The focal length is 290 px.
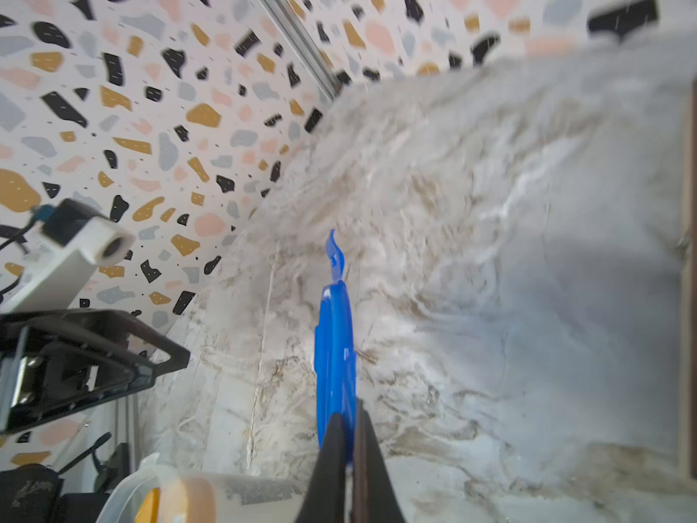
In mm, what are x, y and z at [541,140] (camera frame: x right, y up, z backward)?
(188, 110, -285)

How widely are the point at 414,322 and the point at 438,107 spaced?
11.46 inches

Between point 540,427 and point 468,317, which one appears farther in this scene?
point 468,317

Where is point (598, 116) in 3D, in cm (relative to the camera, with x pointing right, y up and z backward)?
(22.5, 12.2, -26.2)

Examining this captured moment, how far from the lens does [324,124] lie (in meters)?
0.60

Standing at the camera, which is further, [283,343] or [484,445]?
[283,343]

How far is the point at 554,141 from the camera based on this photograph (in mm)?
277

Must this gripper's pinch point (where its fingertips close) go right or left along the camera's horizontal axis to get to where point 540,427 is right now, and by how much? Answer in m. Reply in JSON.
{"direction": "right", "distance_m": 0.122}

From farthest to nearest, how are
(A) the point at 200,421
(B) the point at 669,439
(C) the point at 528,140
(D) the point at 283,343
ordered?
(A) the point at 200,421 → (D) the point at 283,343 → (C) the point at 528,140 → (B) the point at 669,439

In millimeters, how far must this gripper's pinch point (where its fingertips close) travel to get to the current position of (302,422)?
230

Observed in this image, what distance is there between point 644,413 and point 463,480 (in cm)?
11.1

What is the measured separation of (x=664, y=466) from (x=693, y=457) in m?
0.02

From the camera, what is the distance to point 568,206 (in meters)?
0.24

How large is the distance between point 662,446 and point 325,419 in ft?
0.60

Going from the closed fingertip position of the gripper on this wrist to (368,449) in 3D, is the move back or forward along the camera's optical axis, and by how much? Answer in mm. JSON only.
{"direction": "back", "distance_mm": 20}

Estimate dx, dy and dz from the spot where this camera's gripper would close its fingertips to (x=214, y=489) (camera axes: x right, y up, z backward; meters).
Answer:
(-0.086, -0.085, -0.091)

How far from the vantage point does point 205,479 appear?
18.8 centimetres

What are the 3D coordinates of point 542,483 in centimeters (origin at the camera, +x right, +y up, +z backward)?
(11.6, -12.4, -17.5)

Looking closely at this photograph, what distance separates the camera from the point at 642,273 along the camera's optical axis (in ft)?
0.63

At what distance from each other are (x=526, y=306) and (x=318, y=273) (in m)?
0.24

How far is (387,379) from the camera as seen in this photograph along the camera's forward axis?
0.868 feet

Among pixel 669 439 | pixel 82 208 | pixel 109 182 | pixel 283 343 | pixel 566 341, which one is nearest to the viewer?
pixel 669 439

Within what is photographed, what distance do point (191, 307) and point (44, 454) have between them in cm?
42.9

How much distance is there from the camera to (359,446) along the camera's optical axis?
7.7cm

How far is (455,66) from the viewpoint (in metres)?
0.45

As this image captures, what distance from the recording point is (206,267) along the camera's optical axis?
0.67 meters

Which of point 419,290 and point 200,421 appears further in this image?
point 200,421
